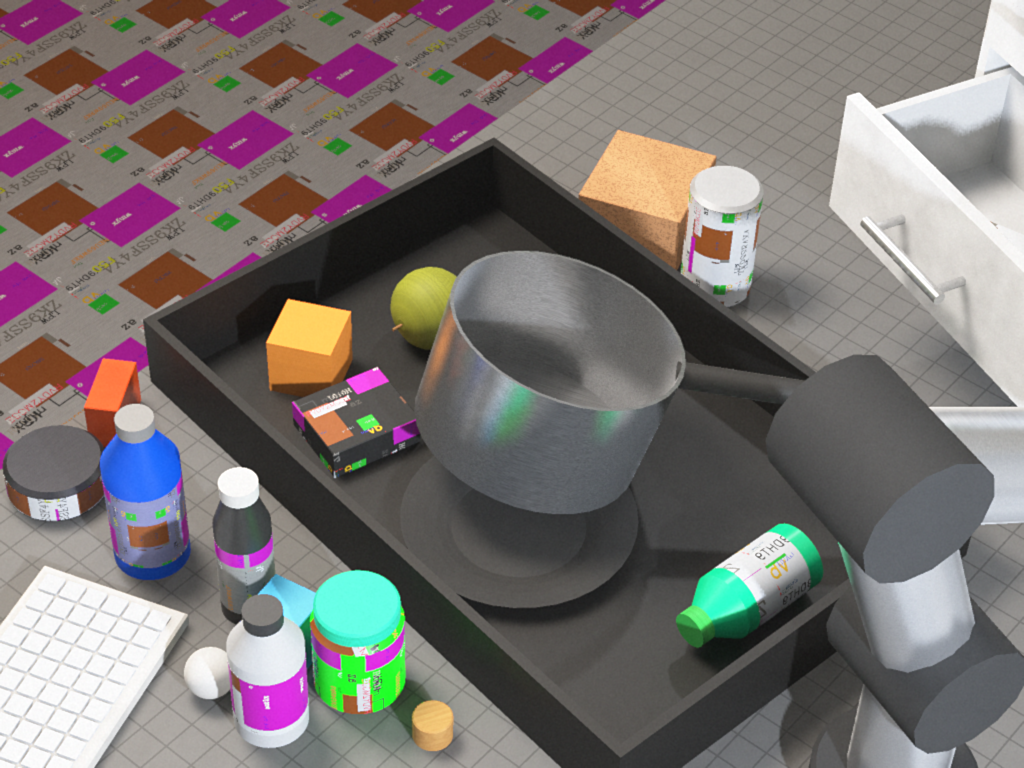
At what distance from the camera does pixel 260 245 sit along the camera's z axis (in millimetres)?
2963

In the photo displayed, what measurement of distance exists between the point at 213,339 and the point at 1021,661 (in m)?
0.800

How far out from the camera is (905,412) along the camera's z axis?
127.9 centimetres

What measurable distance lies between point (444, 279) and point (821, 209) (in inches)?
16.53

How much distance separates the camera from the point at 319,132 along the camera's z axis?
3.145 metres

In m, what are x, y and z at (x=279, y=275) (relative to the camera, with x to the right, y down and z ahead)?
(-0.208, -0.097, 1.938)

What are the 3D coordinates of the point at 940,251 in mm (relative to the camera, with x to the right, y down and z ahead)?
(346, -107, 1745)

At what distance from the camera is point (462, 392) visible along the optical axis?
5.591 feet

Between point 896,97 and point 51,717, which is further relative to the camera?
point 896,97

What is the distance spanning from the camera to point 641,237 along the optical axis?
2018 mm

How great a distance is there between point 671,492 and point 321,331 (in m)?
0.333

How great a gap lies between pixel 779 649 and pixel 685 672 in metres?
0.092

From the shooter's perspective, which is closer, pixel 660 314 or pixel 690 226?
pixel 660 314

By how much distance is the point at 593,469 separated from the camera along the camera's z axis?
5.636 feet

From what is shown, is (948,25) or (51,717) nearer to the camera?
(51,717)

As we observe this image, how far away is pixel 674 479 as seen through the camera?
1.840 metres

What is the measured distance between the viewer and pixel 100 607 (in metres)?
1.710
